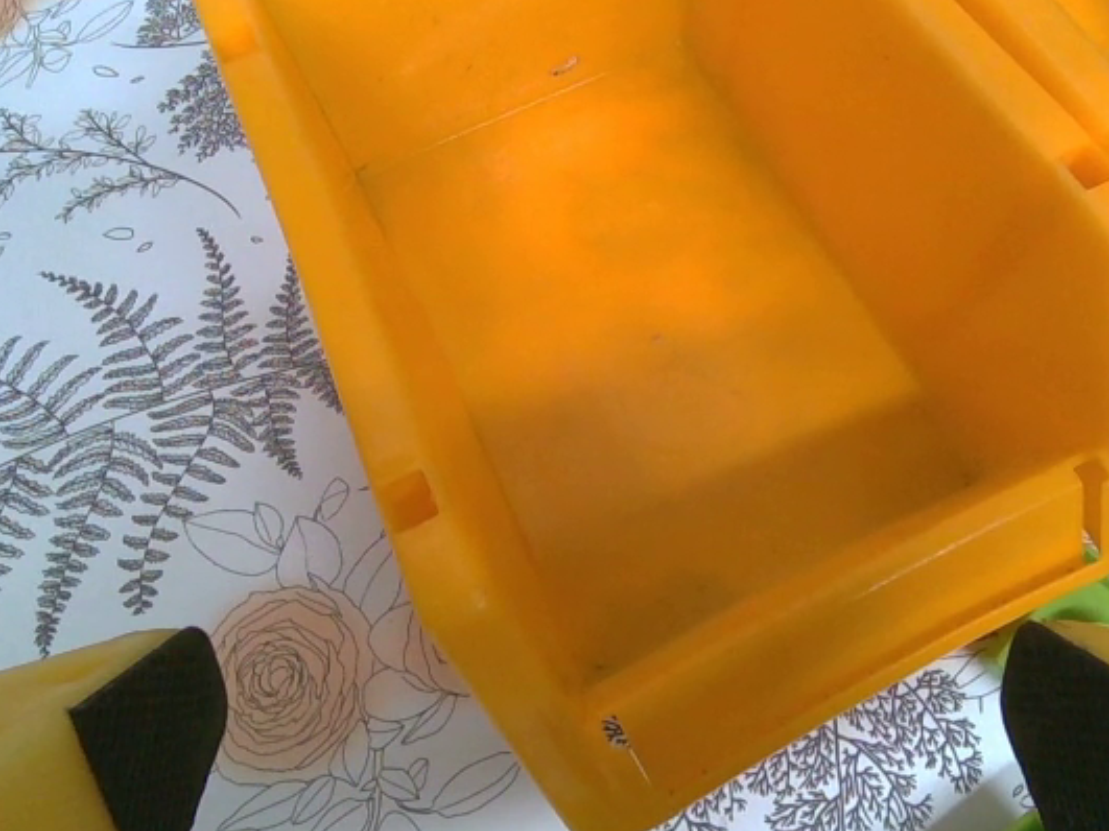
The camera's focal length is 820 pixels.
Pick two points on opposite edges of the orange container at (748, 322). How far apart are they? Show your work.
Real size: about 12.0 cm
Edges: (345, 403), (1086, 132)
Apparent size = sqrt((1086 - 345)^2 + (403 - 132)^2) = 789 px
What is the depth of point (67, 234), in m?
0.224
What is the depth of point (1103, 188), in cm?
12.2
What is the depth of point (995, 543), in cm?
14.1
